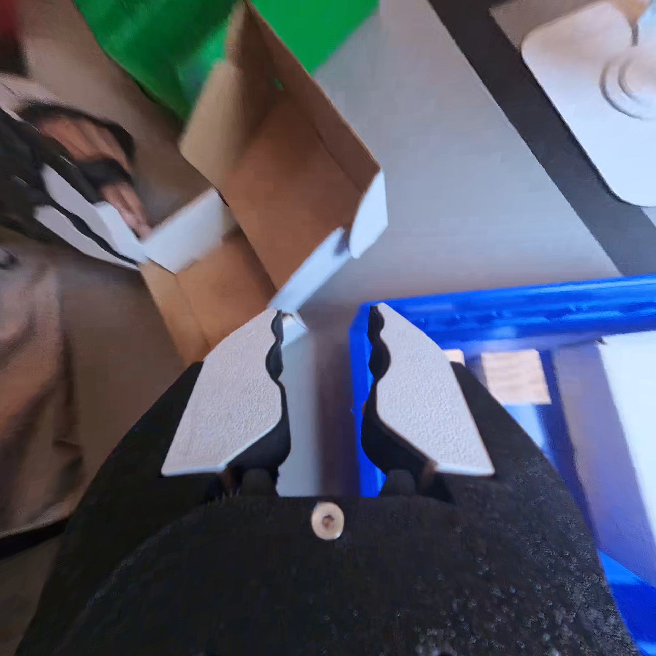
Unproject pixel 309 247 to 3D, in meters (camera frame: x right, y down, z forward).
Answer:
(-0.014, -0.062, 0.214)

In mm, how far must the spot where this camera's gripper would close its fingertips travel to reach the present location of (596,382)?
199

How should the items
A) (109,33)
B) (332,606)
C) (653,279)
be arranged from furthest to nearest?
(109,33), (653,279), (332,606)

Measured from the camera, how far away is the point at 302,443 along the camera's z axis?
0.263 meters

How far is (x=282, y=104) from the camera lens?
221 millimetres

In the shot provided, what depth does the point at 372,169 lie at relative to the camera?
0.152m

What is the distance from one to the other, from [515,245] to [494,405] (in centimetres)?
25.1

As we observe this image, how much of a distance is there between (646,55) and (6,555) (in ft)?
3.108

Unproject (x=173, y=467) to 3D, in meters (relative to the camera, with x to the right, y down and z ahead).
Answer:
(-0.035, 0.031, 0.062)

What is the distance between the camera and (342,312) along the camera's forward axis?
11.06 inches

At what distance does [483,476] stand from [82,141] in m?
0.385

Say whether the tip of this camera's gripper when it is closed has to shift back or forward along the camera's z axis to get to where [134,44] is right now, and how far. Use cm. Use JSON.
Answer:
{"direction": "forward", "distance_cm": 20.1}

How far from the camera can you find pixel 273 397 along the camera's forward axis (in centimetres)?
7.9

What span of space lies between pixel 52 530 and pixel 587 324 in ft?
2.295

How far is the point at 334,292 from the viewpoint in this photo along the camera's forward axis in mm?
286

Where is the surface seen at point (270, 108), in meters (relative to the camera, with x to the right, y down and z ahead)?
(-0.047, -0.182, 0.228)

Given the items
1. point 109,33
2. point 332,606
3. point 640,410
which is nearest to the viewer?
point 332,606

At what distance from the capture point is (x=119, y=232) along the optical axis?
0.254 metres

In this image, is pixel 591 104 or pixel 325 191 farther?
pixel 591 104

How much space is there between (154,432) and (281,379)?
8.30 inches

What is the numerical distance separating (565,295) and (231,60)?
0.889 feet

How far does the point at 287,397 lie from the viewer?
0.274m

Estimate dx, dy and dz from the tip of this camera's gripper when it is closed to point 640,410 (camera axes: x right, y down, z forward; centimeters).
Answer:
(20.0, 6.1, 3.2)

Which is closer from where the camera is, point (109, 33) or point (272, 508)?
point (272, 508)

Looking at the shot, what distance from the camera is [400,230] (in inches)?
11.27

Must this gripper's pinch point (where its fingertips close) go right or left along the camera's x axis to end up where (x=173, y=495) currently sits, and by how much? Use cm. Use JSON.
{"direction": "left", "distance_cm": 3.2}

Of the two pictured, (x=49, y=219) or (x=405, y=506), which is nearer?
(x=405, y=506)
